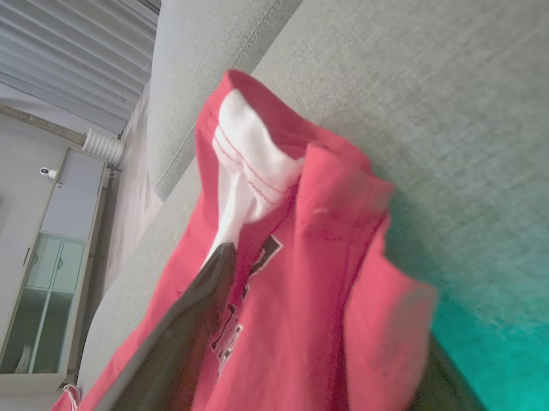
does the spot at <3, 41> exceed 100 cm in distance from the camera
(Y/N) Y
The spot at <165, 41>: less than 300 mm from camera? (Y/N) N
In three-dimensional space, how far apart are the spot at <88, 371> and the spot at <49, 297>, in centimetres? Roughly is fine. 205 cm
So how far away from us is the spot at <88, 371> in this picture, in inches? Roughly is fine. 13 in
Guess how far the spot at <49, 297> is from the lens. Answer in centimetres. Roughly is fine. 188 cm
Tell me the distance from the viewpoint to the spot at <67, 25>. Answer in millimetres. 2937 mm
